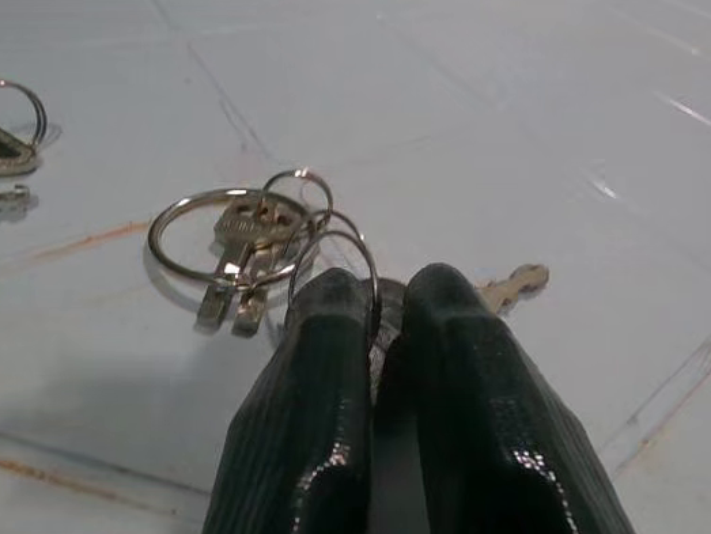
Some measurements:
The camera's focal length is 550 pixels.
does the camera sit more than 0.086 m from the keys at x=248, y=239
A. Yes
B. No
A
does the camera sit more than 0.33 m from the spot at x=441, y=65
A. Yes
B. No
B
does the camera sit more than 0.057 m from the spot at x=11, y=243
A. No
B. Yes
B
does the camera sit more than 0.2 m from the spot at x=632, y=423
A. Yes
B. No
B
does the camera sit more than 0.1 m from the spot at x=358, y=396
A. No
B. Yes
A
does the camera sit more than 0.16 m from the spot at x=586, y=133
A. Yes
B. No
A
